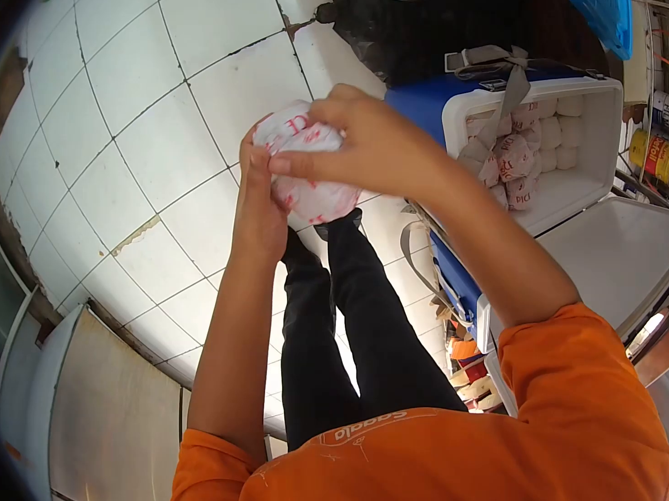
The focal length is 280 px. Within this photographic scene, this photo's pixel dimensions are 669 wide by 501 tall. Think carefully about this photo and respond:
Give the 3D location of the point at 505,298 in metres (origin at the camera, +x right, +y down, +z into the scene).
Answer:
(0.151, 0.044, 0.214)

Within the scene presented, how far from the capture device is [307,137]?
0.657 ft

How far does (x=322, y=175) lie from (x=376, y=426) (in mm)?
219

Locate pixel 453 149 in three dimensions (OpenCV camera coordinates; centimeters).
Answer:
(16.3, -14.4, 35.0)

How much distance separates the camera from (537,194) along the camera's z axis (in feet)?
1.649

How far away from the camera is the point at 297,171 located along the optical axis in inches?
7.27

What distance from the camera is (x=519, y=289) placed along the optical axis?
0.194 m

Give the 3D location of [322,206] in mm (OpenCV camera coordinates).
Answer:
(-10, -36, 227)

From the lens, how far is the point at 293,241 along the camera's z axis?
36.99 inches

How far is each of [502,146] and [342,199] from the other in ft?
1.259

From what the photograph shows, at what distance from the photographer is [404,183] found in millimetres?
183

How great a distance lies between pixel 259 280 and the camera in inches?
9.39

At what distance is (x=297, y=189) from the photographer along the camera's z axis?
0.215 meters

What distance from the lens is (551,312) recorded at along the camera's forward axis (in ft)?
0.618
